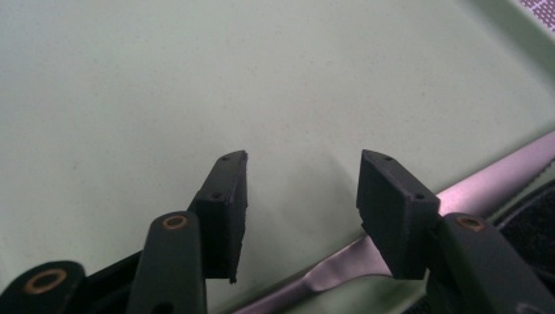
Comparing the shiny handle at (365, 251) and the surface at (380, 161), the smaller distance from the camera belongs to the surface at (380, 161).
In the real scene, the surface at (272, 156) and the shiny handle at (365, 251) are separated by 0.06 m, point to point.
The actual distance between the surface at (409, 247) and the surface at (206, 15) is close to 0.15 m.
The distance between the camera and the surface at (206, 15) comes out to 0.15 m.
